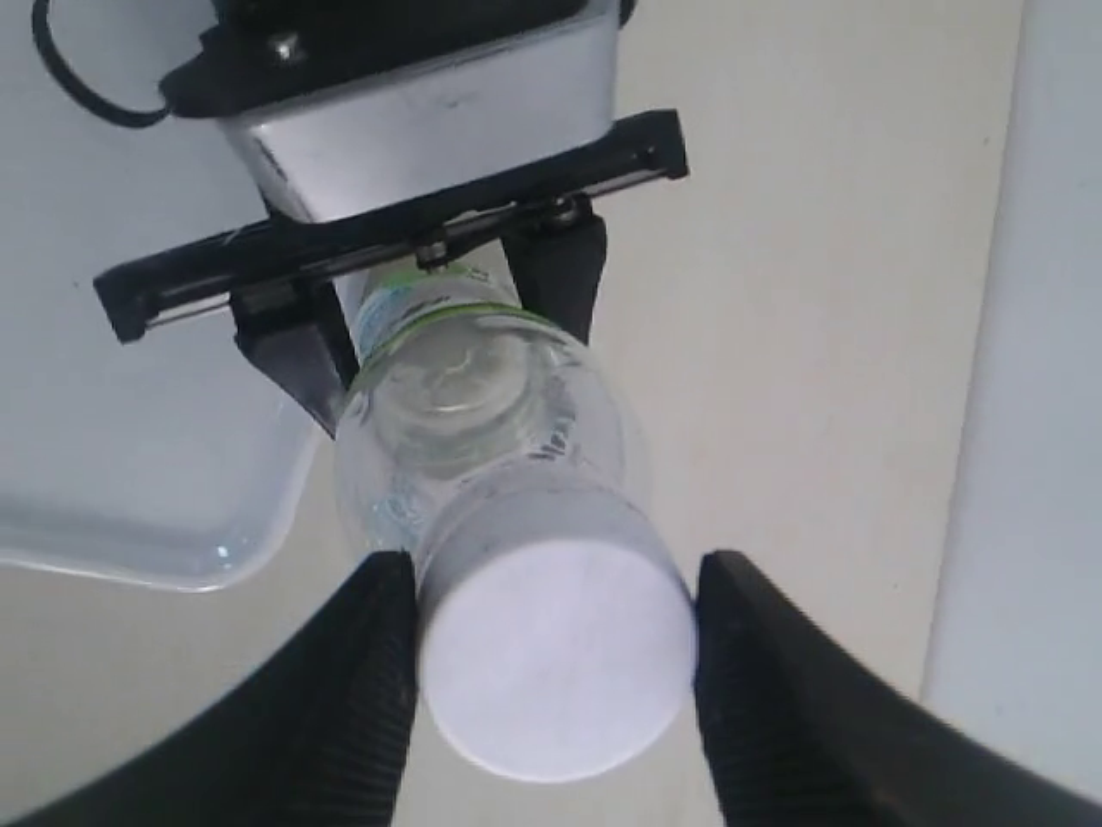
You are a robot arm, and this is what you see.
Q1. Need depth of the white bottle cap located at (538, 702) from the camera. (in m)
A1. About 0.079 meters

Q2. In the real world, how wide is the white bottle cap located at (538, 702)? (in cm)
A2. About 3.5 centimeters

